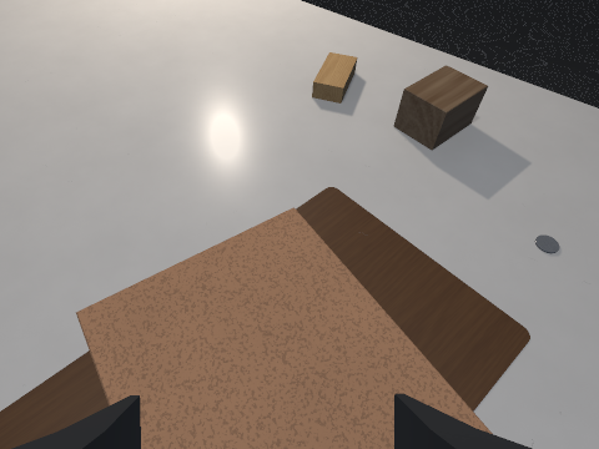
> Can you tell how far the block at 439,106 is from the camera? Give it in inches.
16.6
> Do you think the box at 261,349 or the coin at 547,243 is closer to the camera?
box
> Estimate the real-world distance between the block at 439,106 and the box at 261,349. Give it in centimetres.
32.3
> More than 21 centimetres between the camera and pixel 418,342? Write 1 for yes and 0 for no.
1
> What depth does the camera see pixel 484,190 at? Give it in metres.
0.421
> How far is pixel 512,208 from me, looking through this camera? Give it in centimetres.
40.7
